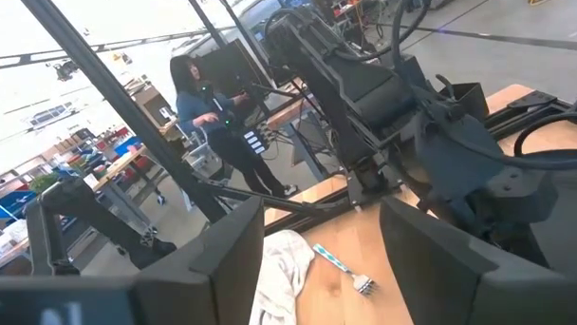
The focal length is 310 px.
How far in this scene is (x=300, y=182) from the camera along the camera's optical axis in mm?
2830

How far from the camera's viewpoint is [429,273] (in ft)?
0.241

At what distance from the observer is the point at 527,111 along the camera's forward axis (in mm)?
606

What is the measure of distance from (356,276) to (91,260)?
4.246 meters

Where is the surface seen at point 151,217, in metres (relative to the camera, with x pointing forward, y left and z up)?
(4.897, 2.170, -0.866)

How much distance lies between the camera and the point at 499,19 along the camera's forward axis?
3.770 m

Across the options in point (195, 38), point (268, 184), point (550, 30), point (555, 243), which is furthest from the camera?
point (195, 38)

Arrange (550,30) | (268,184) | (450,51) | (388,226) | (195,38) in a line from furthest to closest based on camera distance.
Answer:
(195,38), (450,51), (550,30), (268,184), (388,226)

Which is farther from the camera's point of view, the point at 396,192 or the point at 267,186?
the point at 267,186

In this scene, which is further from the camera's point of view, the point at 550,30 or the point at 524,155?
the point at 550,30

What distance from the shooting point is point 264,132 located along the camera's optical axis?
6.917 ft

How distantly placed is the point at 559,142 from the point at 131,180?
16.829 feet

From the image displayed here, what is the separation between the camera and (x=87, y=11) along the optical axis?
12.596 ft

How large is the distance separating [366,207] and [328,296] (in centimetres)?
22.3

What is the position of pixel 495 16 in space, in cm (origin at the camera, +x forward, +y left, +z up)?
(394.8, -271.8, 190.8)

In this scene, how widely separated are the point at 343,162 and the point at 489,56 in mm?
3375

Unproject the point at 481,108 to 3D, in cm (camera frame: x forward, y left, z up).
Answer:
(66.6, -42.6, 11.8)

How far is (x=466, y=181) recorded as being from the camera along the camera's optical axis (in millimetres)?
250

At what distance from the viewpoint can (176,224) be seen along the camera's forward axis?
3.935m

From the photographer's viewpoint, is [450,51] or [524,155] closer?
[524,155]

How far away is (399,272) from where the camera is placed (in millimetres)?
90

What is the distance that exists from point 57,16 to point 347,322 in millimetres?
735

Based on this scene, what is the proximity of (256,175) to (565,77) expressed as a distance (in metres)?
2.362
